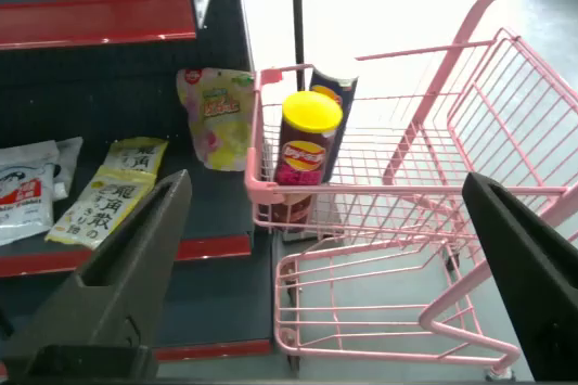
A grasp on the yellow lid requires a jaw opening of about 2.6 inches.
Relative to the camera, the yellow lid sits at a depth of 15.5 inches.
